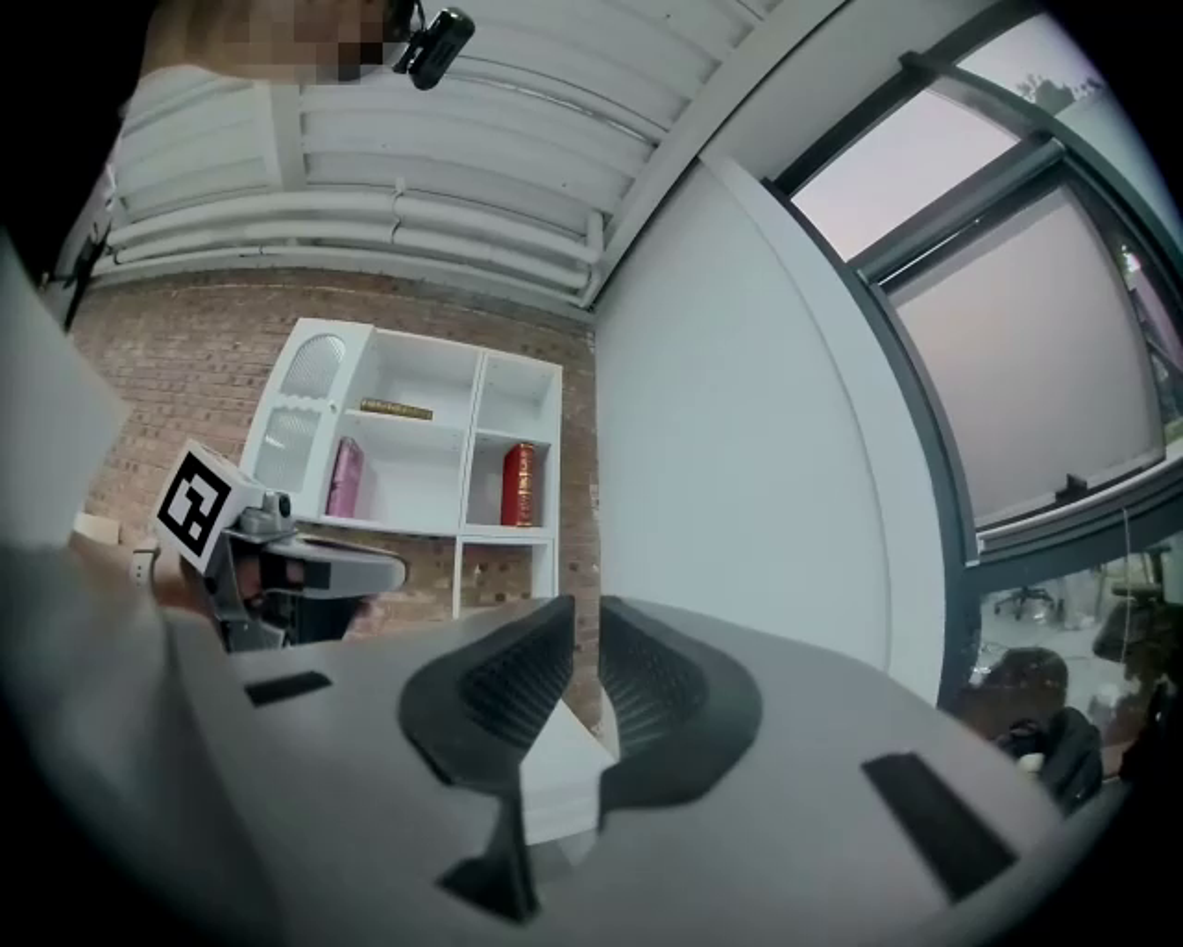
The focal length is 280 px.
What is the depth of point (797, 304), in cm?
51.4
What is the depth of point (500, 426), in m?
1.11
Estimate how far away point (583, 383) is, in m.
1.44
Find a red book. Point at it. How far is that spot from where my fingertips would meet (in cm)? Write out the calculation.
Where the fingertips would meet: at (575, 598), depth ~ 10.7 cm
Red book: at (522, 485), depth ~ 84.4 cm
Ahead = object depth - fingertip depth = 84.4 - 10.7 = 73.7 cm
Right of the fingertips ~ -21.1 cm
Down from the fingertips ~ 0.4 cm
Straight-line distance = sqrt(ahead**2 + right**2 + down**2) = sqrt(73.7**2 + (-21.1)**2 + 0.4**2) = 76.7 cm
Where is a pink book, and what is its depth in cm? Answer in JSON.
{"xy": [344, 478], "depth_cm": 65.4}
